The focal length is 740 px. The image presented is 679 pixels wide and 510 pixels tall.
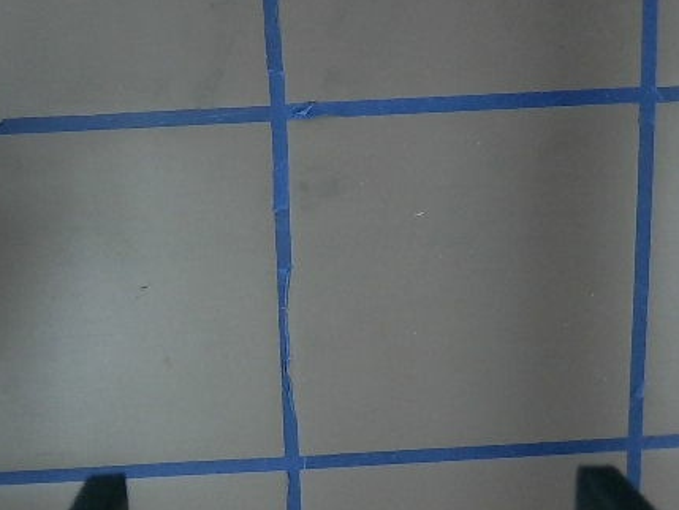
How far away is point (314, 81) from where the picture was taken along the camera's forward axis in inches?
18.04

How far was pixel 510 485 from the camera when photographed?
0.53m

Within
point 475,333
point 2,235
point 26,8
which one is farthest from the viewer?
point 475,333

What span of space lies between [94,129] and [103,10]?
73mm

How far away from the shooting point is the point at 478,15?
45.9 centimetres

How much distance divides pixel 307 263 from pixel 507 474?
0.675 ft

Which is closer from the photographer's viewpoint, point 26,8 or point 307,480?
point 26,8

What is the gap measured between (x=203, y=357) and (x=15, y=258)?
0.14 metres

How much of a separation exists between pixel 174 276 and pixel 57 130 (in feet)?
0.39

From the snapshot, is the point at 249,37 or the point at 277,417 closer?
the point at 249,37

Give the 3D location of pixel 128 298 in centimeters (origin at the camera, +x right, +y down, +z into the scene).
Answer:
(-13.9, 2.9, 47.8)

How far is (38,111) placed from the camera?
0.45m

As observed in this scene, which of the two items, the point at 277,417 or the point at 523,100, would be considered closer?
the point at 523,100

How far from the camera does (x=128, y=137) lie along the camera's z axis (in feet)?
1.49

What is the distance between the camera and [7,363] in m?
0.48

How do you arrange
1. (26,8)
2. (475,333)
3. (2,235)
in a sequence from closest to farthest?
(26,8)
(2,235)
(475,333)

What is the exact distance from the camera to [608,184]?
489 mm

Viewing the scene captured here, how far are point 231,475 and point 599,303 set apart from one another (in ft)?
0.90

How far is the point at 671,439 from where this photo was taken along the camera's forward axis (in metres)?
0.53

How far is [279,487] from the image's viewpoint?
0.52 metres

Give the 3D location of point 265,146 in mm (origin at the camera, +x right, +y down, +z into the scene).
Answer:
(-47, -69, 464)

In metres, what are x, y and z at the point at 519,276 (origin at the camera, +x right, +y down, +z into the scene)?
(0.119, 0.014, 0.497)

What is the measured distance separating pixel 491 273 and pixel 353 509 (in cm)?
19.1
